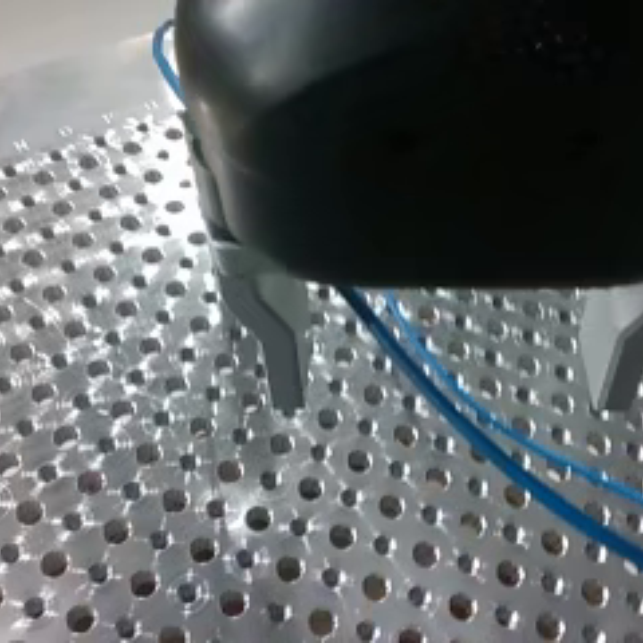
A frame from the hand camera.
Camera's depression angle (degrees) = 53
